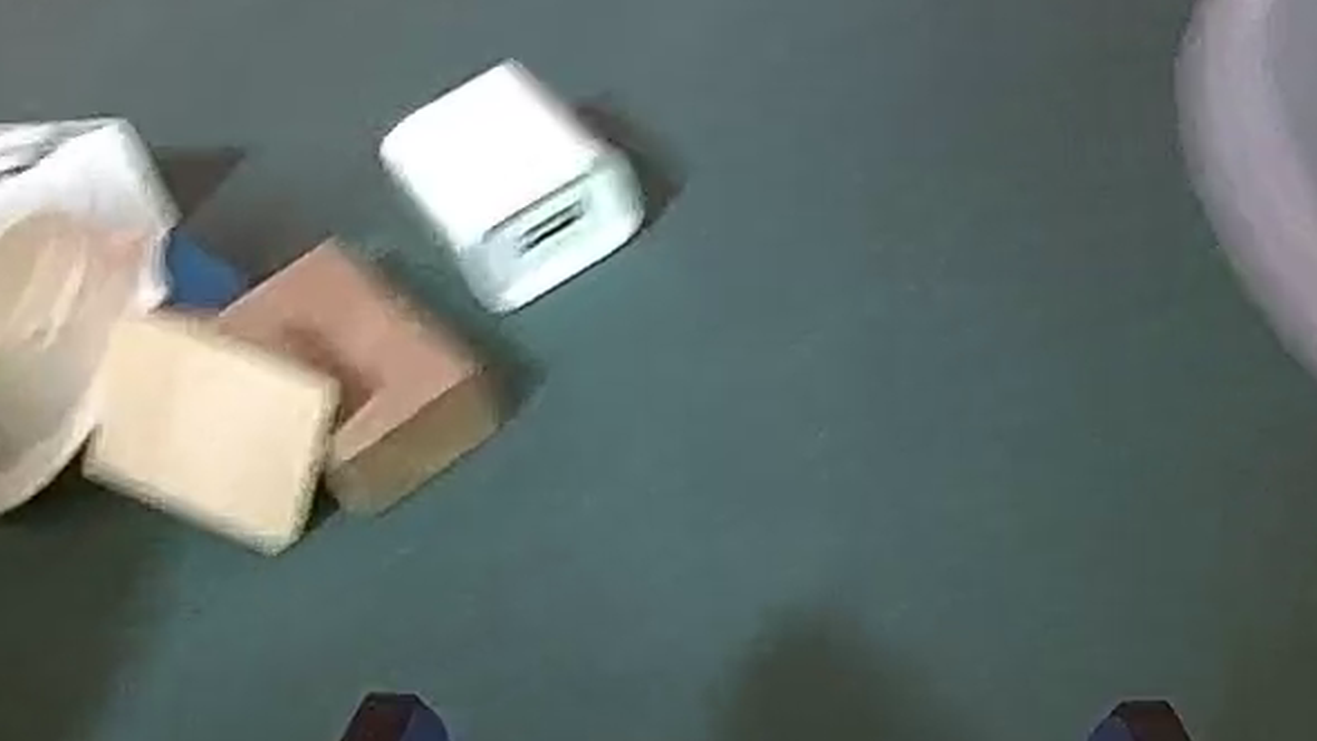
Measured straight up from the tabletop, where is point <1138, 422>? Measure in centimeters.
~0.0 cm.
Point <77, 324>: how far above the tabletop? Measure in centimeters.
~2.8 cm.
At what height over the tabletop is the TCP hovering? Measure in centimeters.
~3.6 cm.
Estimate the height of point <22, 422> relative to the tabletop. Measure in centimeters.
~2.0 cm.
